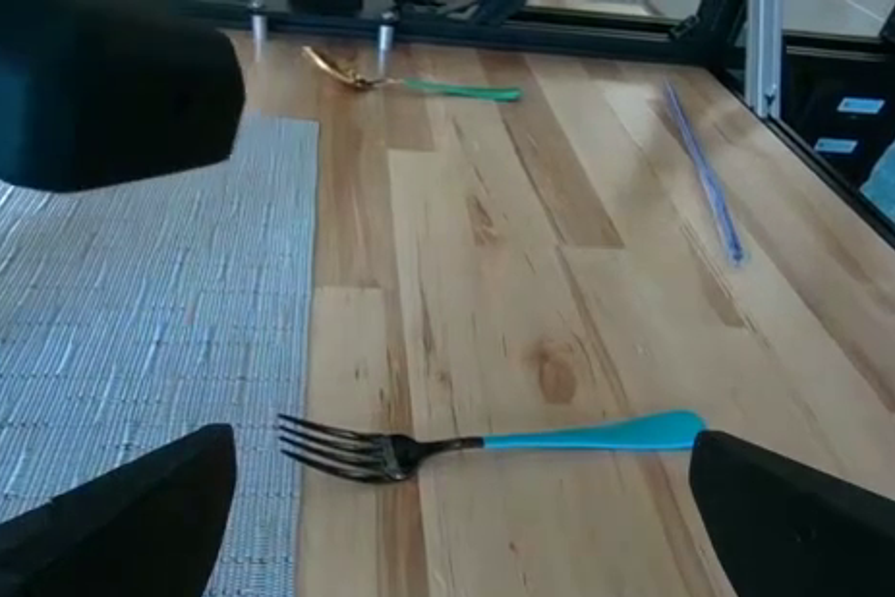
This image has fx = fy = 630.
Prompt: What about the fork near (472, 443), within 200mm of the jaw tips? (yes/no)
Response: Yes.

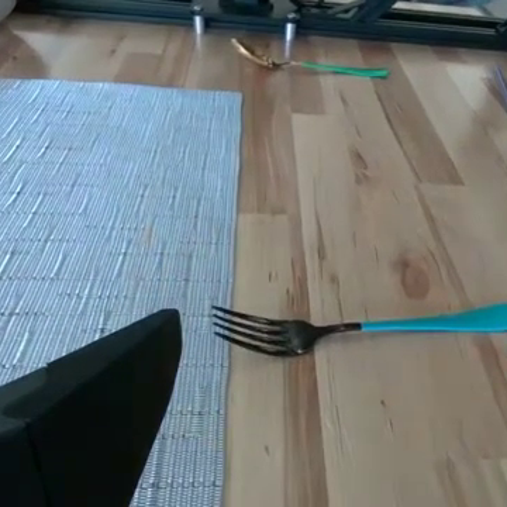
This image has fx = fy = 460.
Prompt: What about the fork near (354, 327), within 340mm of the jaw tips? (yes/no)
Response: Yes.

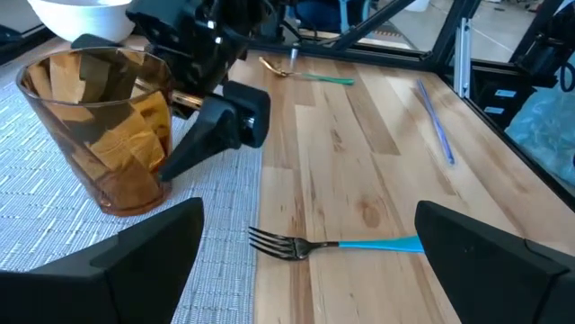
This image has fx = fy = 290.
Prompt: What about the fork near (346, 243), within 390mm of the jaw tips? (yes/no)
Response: Yes.

